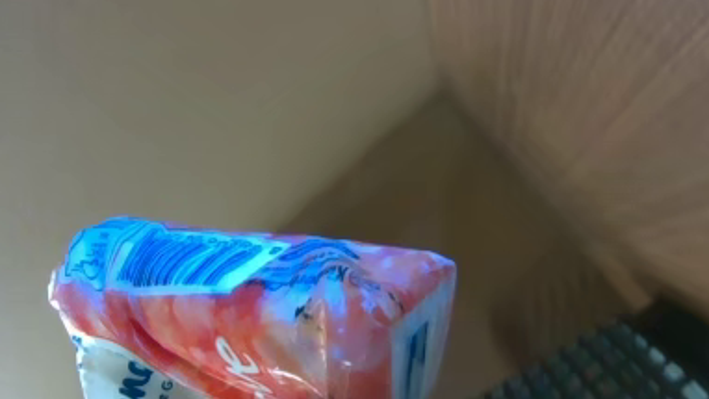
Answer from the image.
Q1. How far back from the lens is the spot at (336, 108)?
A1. 57.9 cm from the camera.

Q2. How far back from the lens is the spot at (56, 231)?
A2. 37.7 cm from the camera.

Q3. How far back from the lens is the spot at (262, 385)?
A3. 9.2 cm from the camera.

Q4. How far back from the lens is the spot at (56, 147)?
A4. 31.1 cm from the camera.

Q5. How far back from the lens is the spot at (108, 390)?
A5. 10.7 cm from the camera.

